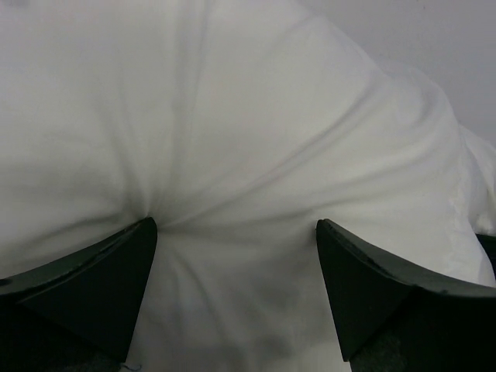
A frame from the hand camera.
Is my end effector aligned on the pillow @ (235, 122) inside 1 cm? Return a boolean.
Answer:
false
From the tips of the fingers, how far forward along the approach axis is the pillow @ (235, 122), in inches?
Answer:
1.6 in
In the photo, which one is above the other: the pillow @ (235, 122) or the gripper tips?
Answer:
the pillow @ (235, 122)
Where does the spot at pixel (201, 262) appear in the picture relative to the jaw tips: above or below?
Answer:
below
